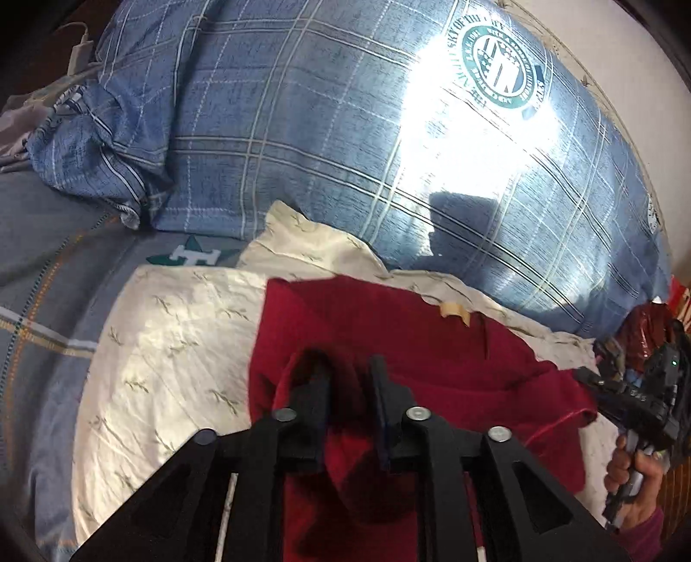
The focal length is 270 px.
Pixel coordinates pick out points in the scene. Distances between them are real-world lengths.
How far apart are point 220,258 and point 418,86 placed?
0.288 metres

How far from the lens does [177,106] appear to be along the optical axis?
20.6cm

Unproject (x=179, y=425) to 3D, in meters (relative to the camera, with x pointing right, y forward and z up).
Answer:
(-0.123, 0.150, -0.097)

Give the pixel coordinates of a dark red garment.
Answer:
(414, 341)

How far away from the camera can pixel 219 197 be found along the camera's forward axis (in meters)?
0.271

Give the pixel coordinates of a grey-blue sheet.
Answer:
(43, 276)

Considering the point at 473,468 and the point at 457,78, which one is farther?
the point at 457,78

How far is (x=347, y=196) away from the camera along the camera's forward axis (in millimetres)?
273

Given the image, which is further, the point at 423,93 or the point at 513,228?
the point at 513,228

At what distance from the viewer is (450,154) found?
25.0 centimetres

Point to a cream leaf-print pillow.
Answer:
(172, 346)

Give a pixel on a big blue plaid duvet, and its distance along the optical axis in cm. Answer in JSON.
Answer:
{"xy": [345, 129], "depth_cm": 24.0}

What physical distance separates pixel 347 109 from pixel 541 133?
0.800ft

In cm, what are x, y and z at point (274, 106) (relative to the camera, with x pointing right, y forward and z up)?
(-7.7, 22.7, 19.7)

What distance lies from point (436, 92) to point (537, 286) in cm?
29.6

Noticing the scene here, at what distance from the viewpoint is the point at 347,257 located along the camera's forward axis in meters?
0.305

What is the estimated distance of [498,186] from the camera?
0.264m

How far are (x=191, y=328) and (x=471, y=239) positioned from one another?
31.3 cm

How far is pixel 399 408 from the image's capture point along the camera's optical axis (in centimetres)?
8.1

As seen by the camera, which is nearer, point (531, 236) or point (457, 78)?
point (457, 78)

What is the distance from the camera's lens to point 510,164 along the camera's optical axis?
0.819ft
